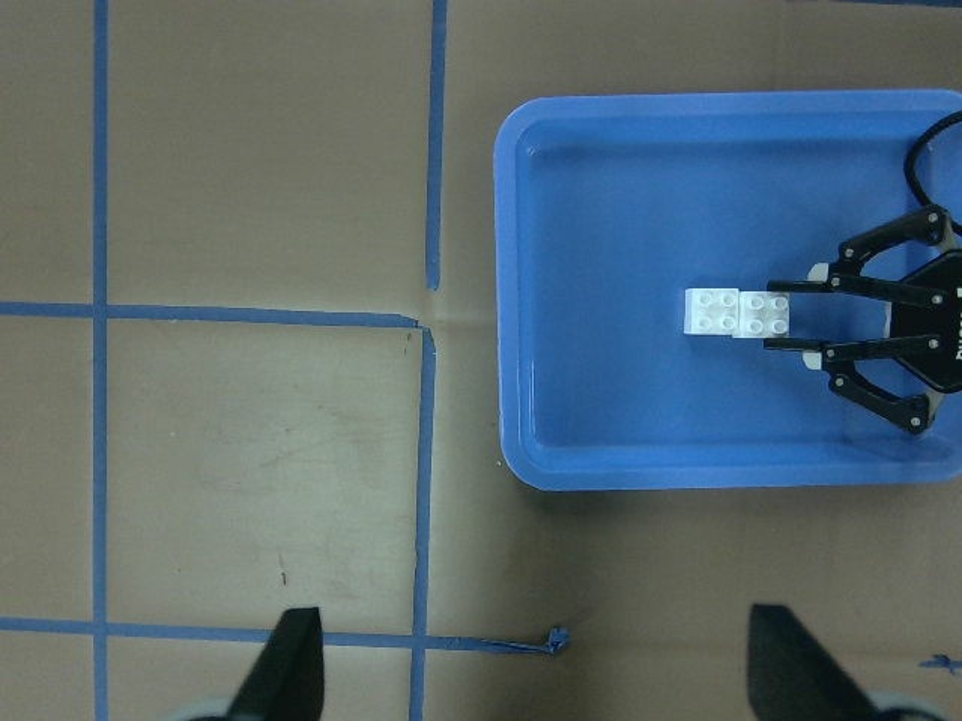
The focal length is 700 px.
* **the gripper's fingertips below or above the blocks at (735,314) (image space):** below
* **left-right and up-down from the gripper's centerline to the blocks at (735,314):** right 6.3 inches and up 2.2 inches
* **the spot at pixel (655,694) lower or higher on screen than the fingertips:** lower
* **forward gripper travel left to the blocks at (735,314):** 12.9 inches
